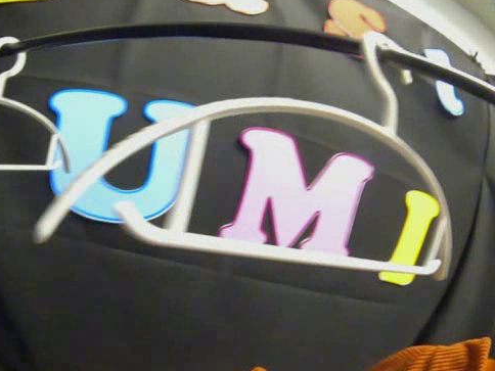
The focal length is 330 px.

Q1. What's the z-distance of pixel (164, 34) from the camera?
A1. 242mm

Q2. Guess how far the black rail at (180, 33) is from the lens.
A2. 240mm

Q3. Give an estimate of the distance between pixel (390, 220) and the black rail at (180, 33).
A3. 741mm

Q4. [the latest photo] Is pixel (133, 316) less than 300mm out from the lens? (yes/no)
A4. no

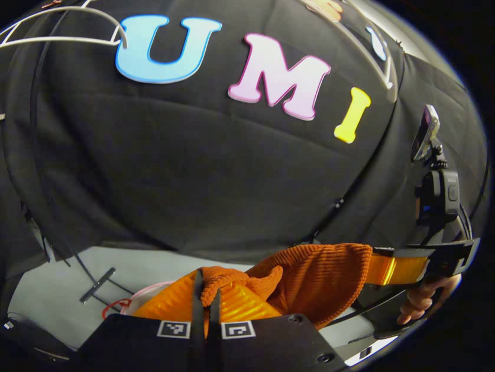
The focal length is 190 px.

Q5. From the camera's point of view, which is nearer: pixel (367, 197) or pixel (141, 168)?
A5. pixel (141, 168)

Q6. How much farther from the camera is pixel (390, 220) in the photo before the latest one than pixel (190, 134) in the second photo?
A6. 241mm

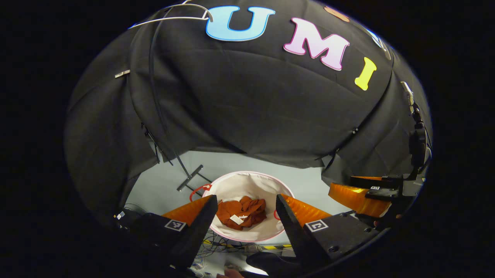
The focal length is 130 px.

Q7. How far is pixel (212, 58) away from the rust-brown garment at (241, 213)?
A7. 847mm

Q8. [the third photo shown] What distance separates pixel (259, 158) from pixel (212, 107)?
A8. 617mm

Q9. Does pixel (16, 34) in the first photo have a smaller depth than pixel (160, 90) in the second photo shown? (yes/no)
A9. no

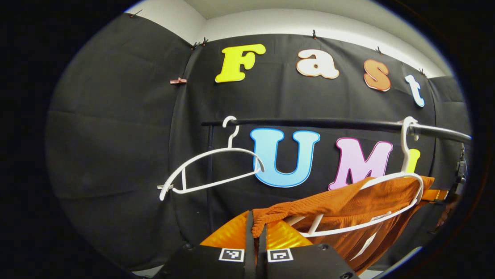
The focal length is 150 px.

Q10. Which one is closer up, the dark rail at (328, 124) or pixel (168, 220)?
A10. the dark rail at (328, 124)

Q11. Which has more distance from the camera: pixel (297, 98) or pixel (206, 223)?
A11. pixel (206, 223)

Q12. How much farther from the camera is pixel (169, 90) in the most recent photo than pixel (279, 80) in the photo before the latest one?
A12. 245mm

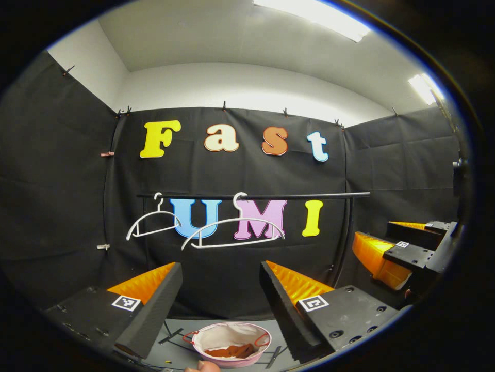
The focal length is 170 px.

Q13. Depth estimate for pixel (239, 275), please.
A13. 949mm

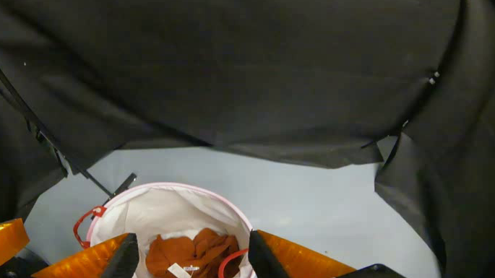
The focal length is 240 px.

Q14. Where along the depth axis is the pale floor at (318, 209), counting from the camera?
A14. 923mm

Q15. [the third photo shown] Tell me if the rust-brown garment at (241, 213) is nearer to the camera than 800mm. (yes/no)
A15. yes

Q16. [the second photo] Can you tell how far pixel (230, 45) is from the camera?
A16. 426mm

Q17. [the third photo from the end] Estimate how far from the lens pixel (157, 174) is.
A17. 694mm

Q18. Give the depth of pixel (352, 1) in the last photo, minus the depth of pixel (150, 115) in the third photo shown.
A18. -196mm

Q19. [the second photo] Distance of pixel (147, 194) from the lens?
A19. 651mm

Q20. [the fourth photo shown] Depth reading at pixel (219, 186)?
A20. 730mm

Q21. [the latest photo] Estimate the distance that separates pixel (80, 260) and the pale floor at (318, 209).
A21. 962mm

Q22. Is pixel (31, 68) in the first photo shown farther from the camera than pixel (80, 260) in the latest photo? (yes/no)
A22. yes

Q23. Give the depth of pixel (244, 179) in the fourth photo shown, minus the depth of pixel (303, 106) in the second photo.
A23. 91mm

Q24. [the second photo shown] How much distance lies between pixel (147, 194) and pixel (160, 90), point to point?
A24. 437mm

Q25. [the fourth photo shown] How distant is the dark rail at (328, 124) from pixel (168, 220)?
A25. 1039mm

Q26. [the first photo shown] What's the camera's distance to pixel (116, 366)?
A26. 635mm

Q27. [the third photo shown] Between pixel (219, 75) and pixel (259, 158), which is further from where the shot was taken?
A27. pixel (259, 158)

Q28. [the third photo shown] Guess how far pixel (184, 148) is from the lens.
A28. 928mm

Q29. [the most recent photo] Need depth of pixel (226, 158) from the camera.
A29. 1028mm

